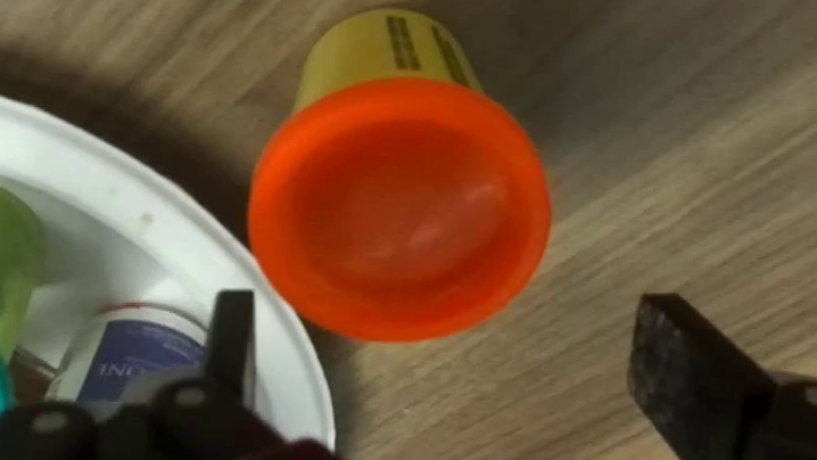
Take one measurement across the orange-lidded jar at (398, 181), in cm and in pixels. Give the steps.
Physical size ≈ 4.9 cm
Opposite edges: (267, 279), (500, 106)
Apparent size = sqrt((500 - 267)^2 + (279 - 106)^2) = 290 px
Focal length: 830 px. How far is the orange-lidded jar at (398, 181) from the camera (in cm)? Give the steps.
Distance from the camera = focal length * physical size / apparent size = 830 * 4.9 / 290 = 14.0 cm
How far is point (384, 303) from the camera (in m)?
0.149
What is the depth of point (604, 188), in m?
0.198
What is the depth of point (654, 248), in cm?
20.8
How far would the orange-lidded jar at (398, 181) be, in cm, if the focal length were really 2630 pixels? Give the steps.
Distance from the camera = focal length * physical size / apparent size = 2630 * 4.9 / 290 = 44.4 cm
